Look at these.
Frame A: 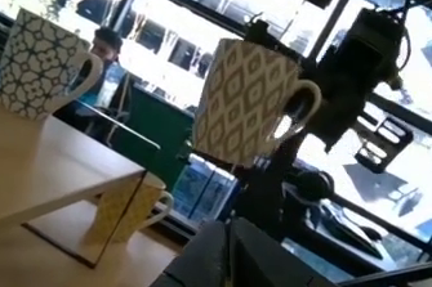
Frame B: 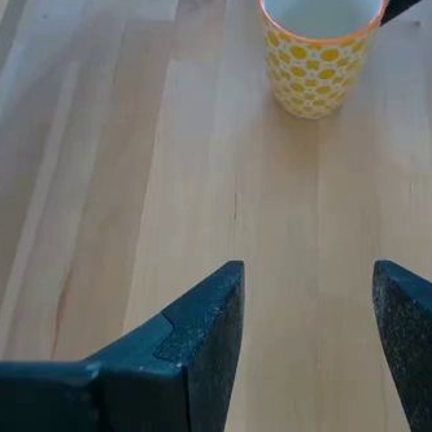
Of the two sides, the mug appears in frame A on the left.
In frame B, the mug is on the right.
